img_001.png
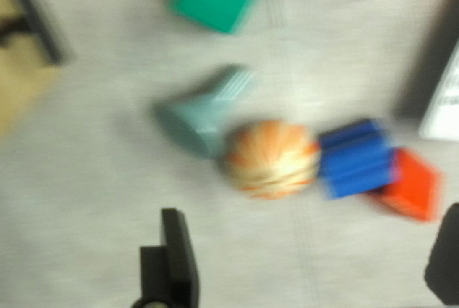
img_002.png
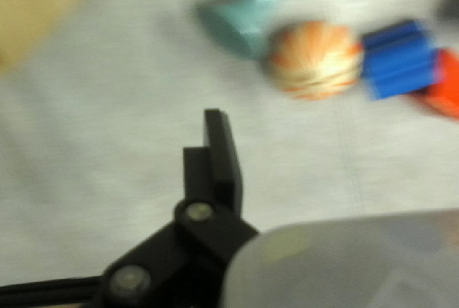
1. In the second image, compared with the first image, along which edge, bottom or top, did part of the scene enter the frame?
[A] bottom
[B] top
[A]
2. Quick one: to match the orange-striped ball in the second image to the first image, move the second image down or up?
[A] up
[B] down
[B]
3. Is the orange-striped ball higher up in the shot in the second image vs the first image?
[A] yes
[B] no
[A]
